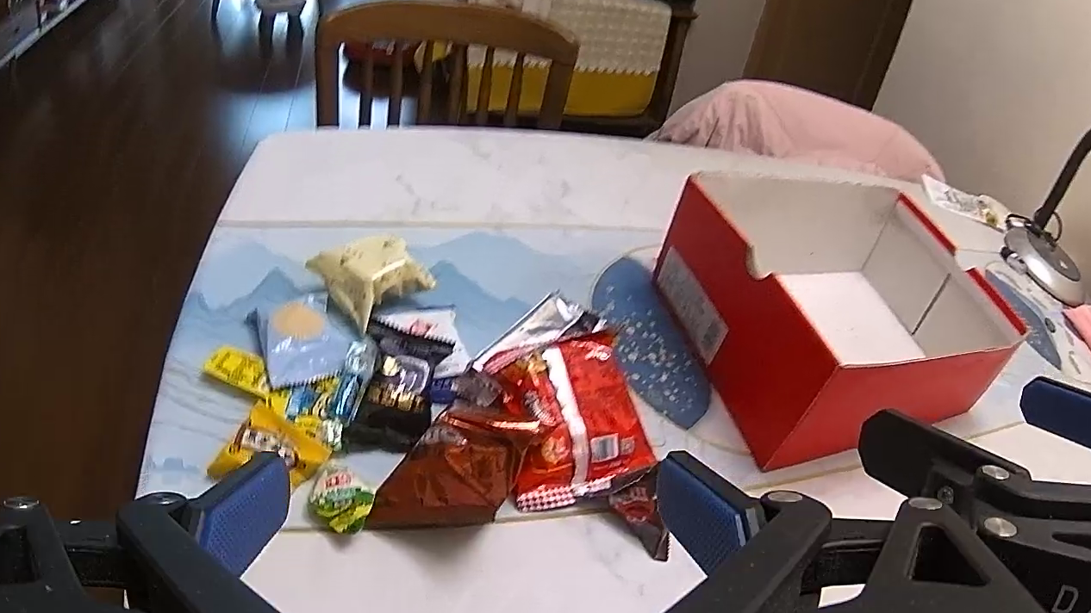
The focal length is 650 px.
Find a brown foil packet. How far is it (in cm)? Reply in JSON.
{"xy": [455, 476], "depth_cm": 31.9}
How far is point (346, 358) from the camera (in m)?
0.410
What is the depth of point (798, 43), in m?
2.230
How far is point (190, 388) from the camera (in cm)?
39.4
